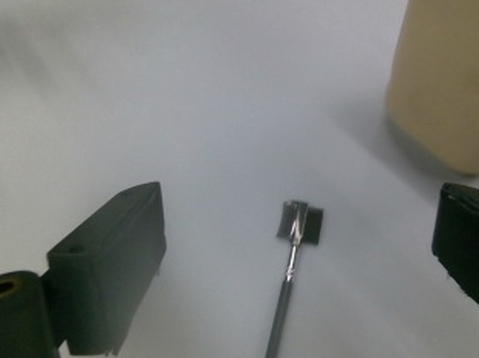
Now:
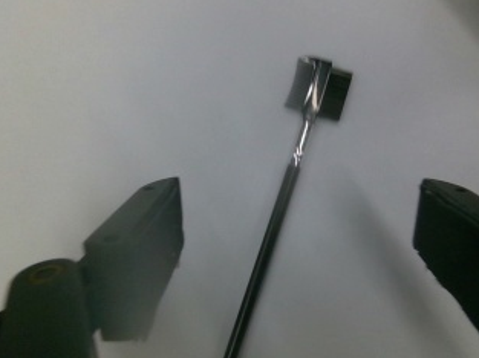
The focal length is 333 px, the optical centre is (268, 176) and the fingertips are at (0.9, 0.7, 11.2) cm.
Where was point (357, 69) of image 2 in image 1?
[326, 207]
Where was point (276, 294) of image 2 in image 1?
out of view
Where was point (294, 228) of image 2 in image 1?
[295, 327]
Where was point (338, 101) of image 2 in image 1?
[316, 230]
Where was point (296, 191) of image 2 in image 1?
[292, 300]
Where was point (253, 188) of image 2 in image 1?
[255, 303]
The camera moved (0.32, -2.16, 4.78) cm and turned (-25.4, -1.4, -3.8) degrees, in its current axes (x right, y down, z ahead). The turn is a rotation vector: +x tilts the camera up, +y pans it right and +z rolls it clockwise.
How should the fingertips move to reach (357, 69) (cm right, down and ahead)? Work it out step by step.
In image 1: (326, 207)
Lens distortion: small
Without the rotation = (326, 207) rotated by (25.4, 1.4, 3.8) degrees = (341, 59)
Shift in x = 341 - 357 = -16 px
Pixels from centre = 341 - 268 = 73 px
Depth = (focal length * move right - pixels from centre * move ahead) / shift = (333 * 0.32 - 73 * 4.78) / (-16) = (106.56 - 348.94) / (-16) = -242.38 / (-16) = 15.1 cm
Right of the camera = (x - centre x) * depth / focal length = (357 - 268) * 15.1 / 333 = 4.0 cm
Down from the camera = (y - centre y) * depth / focal length = (69 - 176) * 15.1 / 333 = -4.9 cm
From the fingertips = (right, down, depth) - fingertips = (4.0, -4.9, 15.1) - (0.9, 0.7, 11.2) = (3.1, -5.6, 3.9) cm
Between the fingers? no
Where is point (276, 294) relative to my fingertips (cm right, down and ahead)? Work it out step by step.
In image 1: out of view, so can't triangulate
Depth by eye ≈ 14.7 cm
Right of the camera = (x - centre x) * depth / focal length = (276 - 268) * 14.7 / 333 = 0.4 cm
Down from the camera = (y - centre y) * depth / focal length = (294 - 176) * 14.7 / 333 = 5.2 cm
From the fingertips = (right, down, depth) - fingertips = (0.4, 5.2, 14.7) - (0.9, 0.7, 11.2) = (-0.5, 4.5, 3.5) cm
Between the fingers? no
